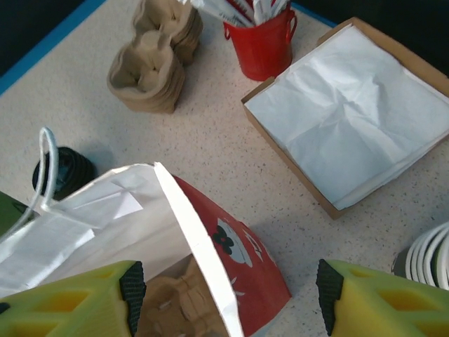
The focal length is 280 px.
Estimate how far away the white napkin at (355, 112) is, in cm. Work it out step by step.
Physical size ~ 21.1 cm
Edges: (307, 55), (404, 170)
Apparent size = sqrt((404 - 307)**2 + (170 - 55)**2) = 150 px
Distance from the camera = focal length * physical size / apparent size = 280 * 21.1 / 150 = 39.4 cm
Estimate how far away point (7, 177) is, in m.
0.562
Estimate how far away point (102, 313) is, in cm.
6.7
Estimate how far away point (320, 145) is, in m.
0.354
